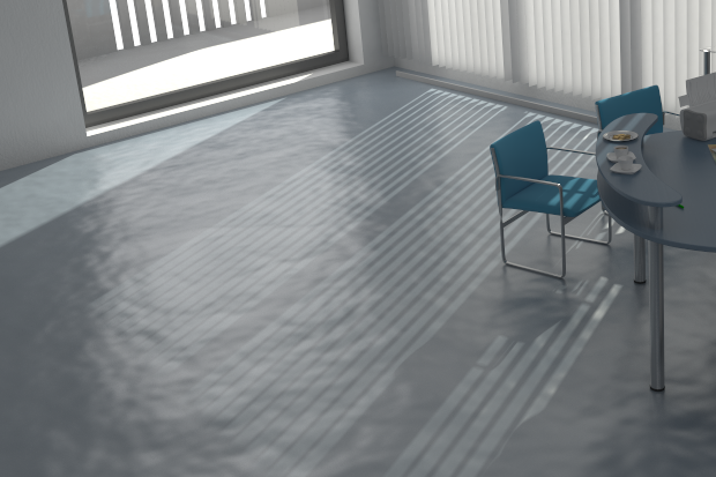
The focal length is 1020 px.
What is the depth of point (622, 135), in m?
4.891
